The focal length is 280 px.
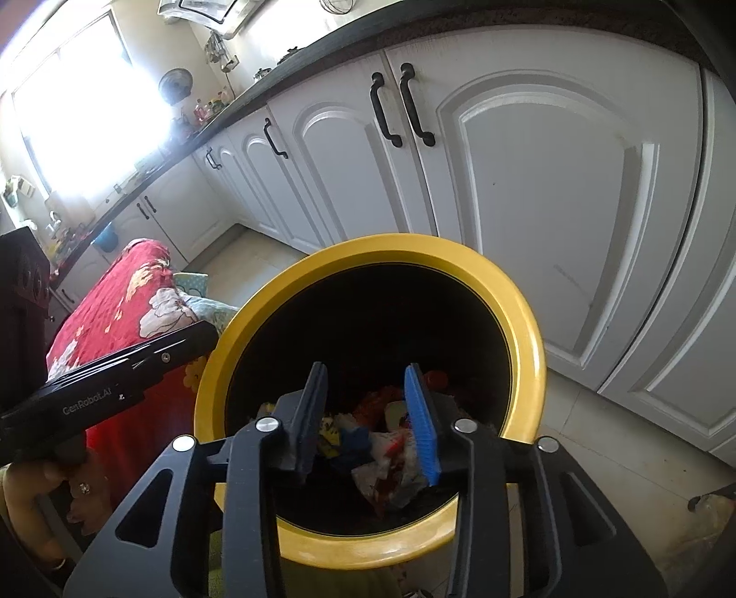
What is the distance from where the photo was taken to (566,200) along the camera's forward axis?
260 mm

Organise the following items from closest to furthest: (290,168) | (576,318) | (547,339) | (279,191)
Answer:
(576,318)
(547,339)
(290,168)
(279,191)

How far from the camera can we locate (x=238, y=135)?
74.6 centimetres

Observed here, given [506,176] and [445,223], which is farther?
[445,223]

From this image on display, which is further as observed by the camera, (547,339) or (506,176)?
(547,339)

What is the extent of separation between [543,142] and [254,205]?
120.4cm

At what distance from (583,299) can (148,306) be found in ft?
1.875

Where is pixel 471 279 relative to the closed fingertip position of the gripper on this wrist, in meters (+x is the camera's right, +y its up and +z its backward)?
(0.079, 0.053, -0.076)

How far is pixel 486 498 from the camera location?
0.160 feet

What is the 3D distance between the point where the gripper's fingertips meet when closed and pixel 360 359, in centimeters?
23.4

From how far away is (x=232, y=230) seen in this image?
5.528 feet

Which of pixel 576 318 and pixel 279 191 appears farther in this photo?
pixel 279 191

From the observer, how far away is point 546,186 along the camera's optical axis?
270mm

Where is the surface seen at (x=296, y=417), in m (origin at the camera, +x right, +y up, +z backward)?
(-0.022, -0.036, -0.081)

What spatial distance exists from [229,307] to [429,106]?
35.7 centimetres

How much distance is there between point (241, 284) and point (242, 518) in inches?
55.38

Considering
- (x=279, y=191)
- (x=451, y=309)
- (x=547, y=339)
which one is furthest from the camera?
(x=279, y=191)

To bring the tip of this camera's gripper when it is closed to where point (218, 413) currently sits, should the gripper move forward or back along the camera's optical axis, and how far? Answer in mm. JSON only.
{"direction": "forward", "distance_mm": 75}

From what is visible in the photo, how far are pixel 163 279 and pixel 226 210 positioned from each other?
5.199ft

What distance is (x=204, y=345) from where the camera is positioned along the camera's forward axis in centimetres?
14.4

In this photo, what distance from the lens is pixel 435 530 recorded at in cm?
9.7

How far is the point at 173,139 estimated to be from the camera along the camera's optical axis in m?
1.485

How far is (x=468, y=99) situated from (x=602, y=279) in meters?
0.292

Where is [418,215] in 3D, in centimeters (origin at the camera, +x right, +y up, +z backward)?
(9.5, 15.8, -49.3)

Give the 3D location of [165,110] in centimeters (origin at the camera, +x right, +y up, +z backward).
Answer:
(-153.2, 146.5, -136.2)

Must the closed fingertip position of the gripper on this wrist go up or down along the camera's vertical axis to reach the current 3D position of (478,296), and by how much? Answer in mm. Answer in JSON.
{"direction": "up", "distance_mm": 40}

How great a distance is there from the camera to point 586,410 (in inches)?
17.55
